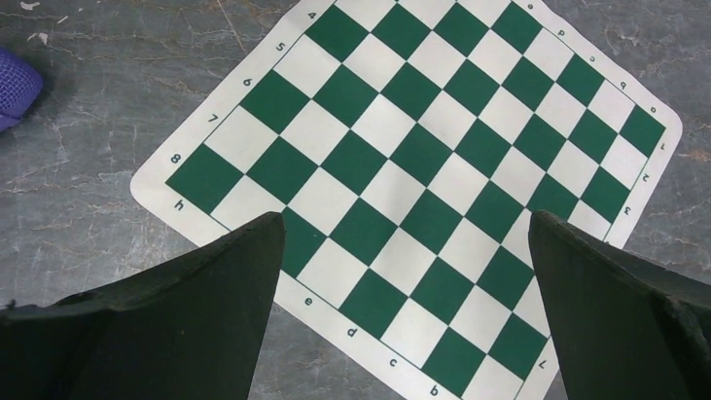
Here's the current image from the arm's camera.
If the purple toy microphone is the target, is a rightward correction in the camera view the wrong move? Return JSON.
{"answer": "yes"}
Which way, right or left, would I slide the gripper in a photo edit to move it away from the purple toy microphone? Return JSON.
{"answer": "right"}
